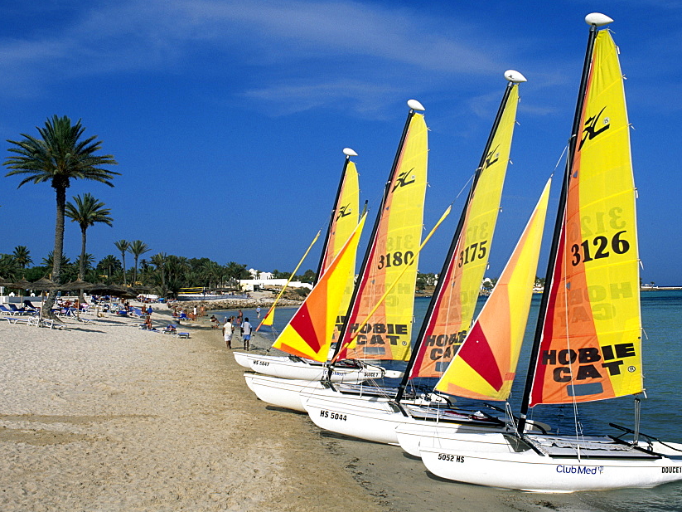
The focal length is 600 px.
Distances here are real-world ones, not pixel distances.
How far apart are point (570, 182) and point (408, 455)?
6.61m

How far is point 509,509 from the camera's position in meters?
9.89

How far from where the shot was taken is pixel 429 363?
545 inches

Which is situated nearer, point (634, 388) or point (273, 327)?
point (634, 388)

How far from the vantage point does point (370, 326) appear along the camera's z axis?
1737cm

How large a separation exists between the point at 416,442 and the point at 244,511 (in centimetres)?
392

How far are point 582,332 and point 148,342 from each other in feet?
86.3

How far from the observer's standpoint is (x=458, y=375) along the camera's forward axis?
11562 mm

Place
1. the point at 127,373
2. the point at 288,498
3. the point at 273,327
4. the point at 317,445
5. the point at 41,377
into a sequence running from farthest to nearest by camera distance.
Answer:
1. the point at 273,327
2. the point at 127,373
3. the point at 41,377
4. the point at 317,445
5. the point at 288,498

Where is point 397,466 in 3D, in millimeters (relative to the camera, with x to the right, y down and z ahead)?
(1151, 4289, 12125)

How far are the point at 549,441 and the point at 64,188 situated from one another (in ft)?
105

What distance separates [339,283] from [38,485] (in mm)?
9501

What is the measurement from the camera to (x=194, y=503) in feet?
30.0

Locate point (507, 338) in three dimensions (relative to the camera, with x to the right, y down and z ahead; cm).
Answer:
(326, 160, 1157)

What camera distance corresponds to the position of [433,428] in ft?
41.1

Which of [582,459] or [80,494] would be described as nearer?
[80,494]

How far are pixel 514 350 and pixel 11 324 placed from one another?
26754mm

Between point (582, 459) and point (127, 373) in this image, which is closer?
point (582, 459)

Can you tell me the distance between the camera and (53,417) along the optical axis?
43.6 feet

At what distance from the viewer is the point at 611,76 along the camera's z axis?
10504mm

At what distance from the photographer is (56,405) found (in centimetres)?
1446

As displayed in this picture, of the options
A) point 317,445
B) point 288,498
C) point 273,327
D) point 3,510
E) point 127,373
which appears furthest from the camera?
point 273,327

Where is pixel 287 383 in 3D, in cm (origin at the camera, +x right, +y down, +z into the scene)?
(-147, 356, 1666)
